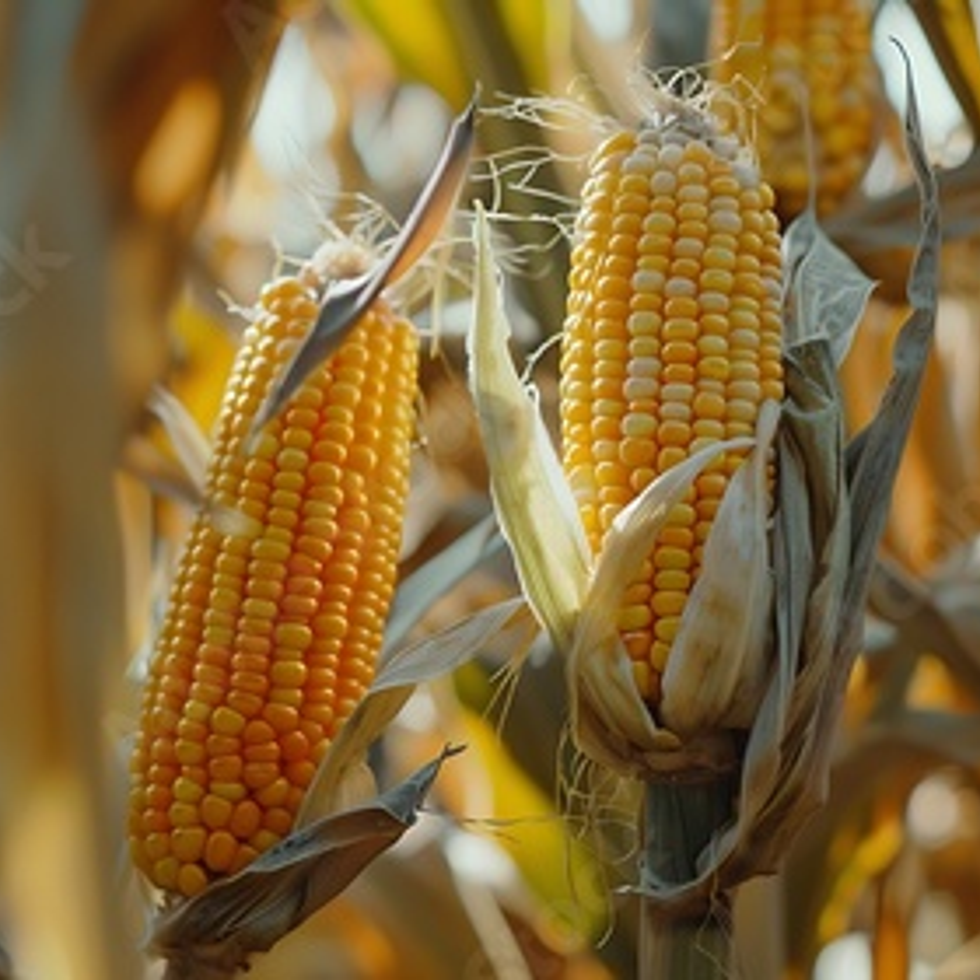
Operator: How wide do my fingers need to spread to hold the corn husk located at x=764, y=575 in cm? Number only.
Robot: 9
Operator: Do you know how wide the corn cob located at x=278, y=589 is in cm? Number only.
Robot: 6
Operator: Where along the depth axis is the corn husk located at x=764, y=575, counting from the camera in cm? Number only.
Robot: 85
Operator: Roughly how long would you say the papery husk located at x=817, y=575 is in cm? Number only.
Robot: 22
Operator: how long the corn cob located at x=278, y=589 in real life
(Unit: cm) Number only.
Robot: 18
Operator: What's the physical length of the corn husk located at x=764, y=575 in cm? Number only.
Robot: 22
